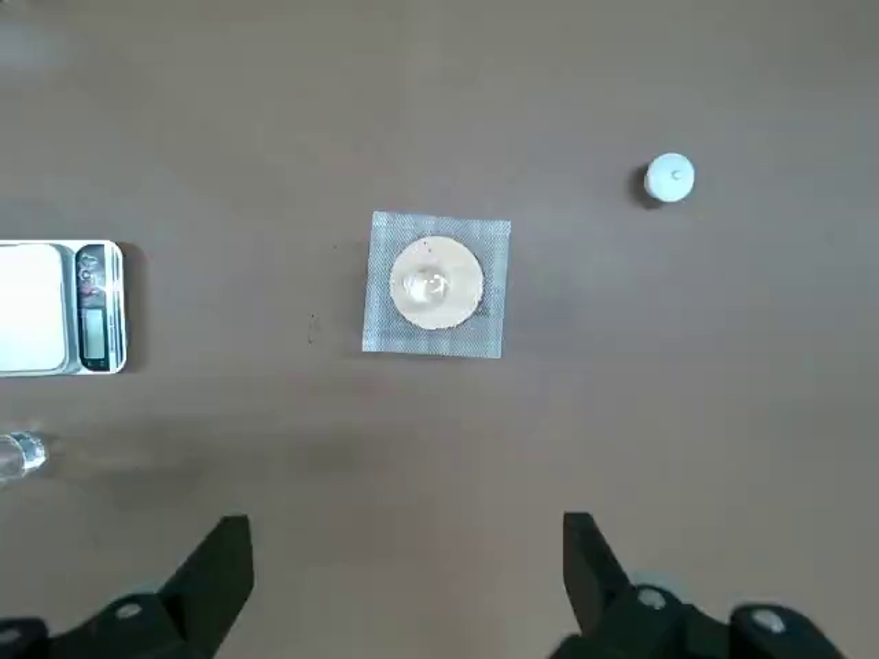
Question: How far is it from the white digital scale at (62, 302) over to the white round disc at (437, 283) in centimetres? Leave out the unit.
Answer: 42

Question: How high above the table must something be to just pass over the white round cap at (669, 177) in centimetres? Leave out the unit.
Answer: 4

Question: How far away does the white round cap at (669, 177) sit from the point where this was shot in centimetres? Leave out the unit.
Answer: 56

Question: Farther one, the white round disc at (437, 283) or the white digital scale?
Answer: white digital scale

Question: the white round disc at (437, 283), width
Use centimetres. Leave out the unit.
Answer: 8

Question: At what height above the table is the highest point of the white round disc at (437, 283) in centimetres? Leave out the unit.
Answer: 13

